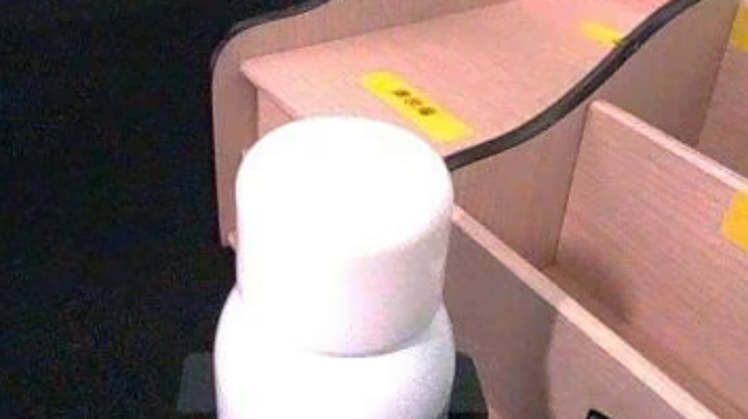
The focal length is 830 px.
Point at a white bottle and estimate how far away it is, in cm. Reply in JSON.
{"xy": [333, 337], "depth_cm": 11.9}
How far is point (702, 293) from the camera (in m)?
0.22
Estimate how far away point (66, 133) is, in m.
0.42
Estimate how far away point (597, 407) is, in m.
0.18
